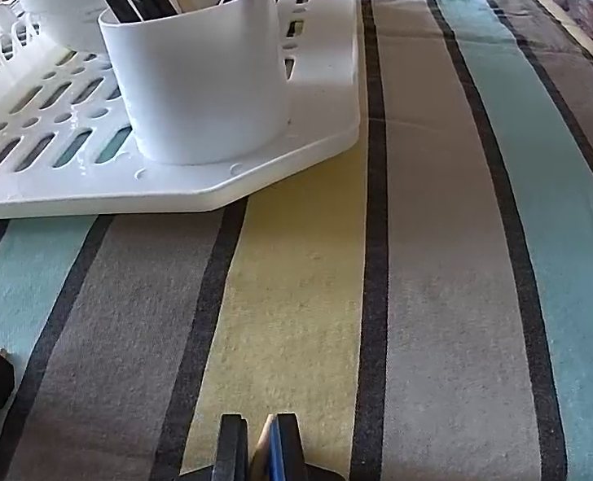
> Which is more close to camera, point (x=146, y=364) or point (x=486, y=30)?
point (x=146, y=364)
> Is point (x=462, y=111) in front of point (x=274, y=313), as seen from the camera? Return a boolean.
False
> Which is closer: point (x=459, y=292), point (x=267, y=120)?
point (x=459, y=292)
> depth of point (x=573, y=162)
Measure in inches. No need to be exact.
8
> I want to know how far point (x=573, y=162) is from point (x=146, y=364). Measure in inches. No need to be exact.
8
